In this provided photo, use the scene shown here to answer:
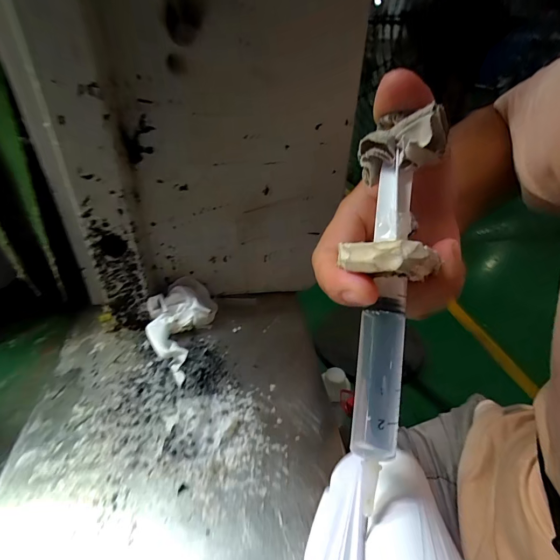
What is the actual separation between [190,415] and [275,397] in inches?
2.79

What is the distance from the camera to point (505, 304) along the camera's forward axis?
0.525 m

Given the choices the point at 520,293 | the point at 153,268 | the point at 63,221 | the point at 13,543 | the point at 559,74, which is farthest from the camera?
the point at 520,293

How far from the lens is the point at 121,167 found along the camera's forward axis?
26.7 cm

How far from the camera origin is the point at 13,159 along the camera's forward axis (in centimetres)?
28.8

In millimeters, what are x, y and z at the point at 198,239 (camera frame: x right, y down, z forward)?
(-82, -41, 350)

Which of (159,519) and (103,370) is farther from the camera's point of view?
(103,370)

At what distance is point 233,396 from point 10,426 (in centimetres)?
18.7

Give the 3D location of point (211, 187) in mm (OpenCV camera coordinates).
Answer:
(-63, -86, 320)

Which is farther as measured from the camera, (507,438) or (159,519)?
(507,438)

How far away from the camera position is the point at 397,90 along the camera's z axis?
0.141m

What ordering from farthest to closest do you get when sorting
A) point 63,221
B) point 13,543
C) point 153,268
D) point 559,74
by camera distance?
1. point 153,268
2. point 63,221
3. point 559,74
4. point 13,543

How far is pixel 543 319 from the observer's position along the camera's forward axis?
0.510 metres

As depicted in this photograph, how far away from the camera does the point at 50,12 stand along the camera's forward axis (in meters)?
0.208

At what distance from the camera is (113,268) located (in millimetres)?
310

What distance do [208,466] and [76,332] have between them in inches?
8.04

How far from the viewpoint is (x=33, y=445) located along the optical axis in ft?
0.817

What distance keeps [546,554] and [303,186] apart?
1.105 ft

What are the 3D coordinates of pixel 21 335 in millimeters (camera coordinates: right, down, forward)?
(-275, 59, 369)

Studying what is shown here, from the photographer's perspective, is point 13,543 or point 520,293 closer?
point 13,543

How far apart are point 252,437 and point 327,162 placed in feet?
0.801

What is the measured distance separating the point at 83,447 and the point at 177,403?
0.070 m

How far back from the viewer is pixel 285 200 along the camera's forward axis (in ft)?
1.115
